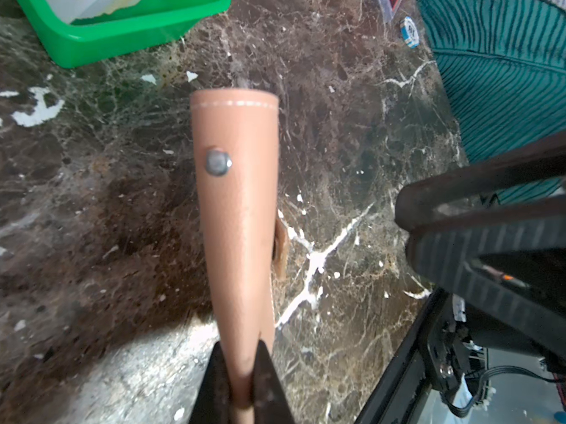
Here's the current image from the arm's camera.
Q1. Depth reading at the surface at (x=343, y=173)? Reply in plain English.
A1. The surface at (x=343, y=173) lies at roughly 266 mm from the camera.

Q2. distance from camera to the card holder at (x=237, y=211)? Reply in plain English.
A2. Relative to the camera, the card holder at (x=237, y=211) sits at a depth of 69 mm.

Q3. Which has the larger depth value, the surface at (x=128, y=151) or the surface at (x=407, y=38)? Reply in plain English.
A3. Between the surface at (x=407, y=38) and the surface at (x=128, y=151), the one that lies farther from the camera is the surface at (x=407, y=38).

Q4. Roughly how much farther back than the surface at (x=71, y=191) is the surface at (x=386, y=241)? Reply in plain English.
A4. From the camera, the surface at (x=386, y=241) is more distant than the surface at (x=71, y=191) by 186 mm.

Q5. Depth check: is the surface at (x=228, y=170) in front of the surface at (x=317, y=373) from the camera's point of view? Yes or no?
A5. yes

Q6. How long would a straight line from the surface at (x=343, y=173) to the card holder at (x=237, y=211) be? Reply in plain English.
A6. The segment joining the surface at (x=343, y=173) and the card holder at (x=237, y=211) has a length of 209 mm.

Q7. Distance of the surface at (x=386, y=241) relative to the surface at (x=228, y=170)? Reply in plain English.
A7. Straight-line distance, the surface at (x=228, y=170) to the surface at (x=386, y=241): 261 mm.

